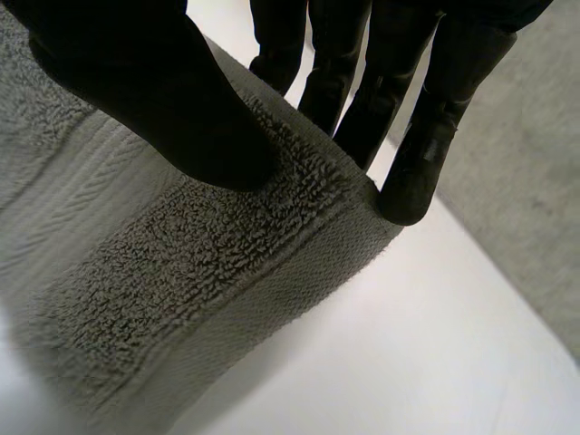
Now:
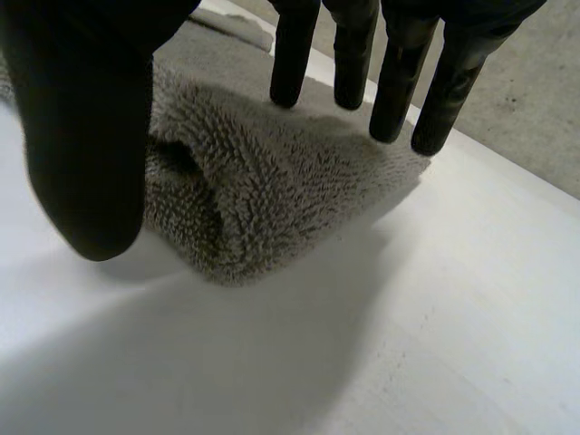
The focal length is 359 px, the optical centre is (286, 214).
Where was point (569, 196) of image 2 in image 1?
[451, 217]
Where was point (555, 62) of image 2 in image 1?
[473, 97]
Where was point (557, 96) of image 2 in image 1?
[467, 127]
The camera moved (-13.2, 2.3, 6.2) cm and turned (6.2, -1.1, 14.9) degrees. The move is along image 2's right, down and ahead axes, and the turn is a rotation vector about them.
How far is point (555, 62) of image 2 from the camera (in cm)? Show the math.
Match in image 1: (473, 97)
Lens distortion: small
Without the rotation = (473, 97) rotated by (-6.2, 1.1, -14.9) degrees = (444, 94)
Disparity in x = 444 - 555 = -111 px
Pixels from centre = 444 - 286 = 158 px
Depth = (focal length * move right - pixels from centre * move ahead) / disparity = (359 * (-13.2) - 158 * 6.2) / (-111) = (-4738.8 - 979.6) / (-111) = -5718.4 / (-111) = 51.5 cm
